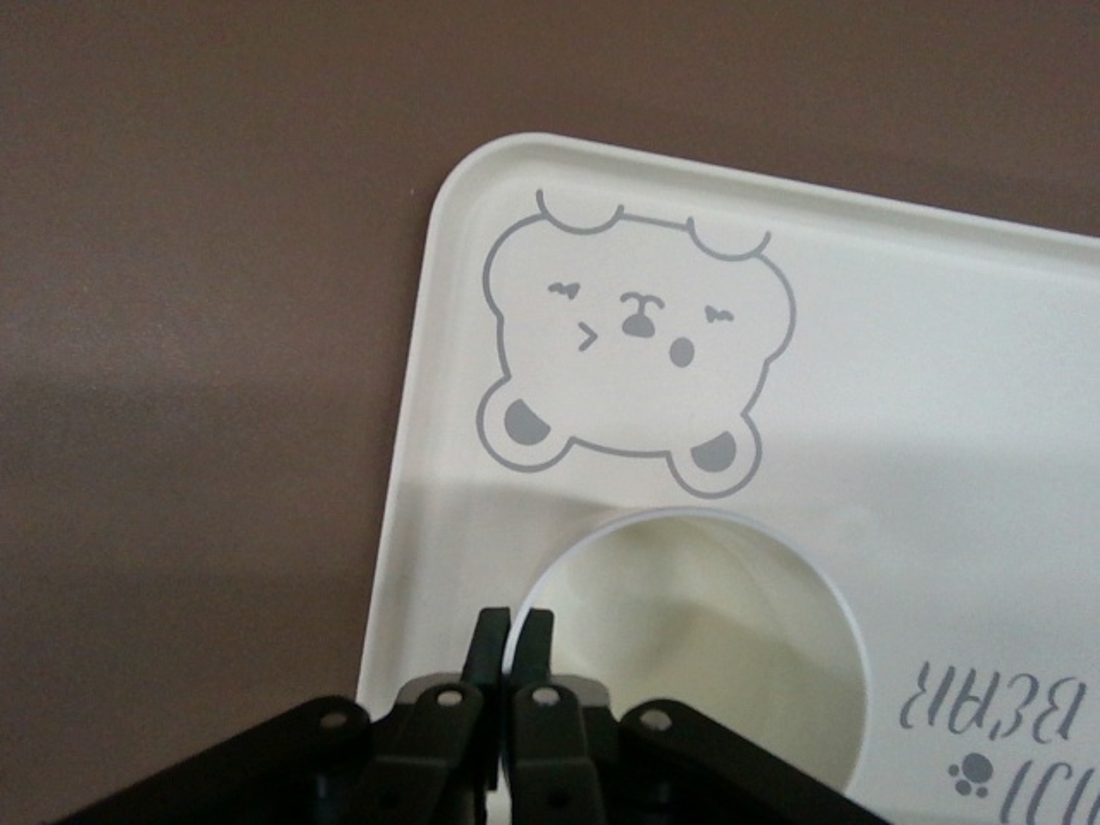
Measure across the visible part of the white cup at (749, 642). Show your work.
True size: about 9.5 cm
Endpoints: (548, 577), (867, 680)
Size in the image = sqrt((867 - 548)^2 + (680 - 577)^2) = 335 px
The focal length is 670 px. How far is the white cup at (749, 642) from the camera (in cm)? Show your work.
Depth = focal length * true size / size in the image = 670 * 9.5 / 335 = 19.0 cm
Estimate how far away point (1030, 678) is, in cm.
22.9
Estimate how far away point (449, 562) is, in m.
0.213
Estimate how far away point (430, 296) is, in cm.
20.8
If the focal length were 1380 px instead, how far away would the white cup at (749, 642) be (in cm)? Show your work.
Depth = focal length * true size / size in the image = 1380 * 9.5 / 335 = 39.1 cm
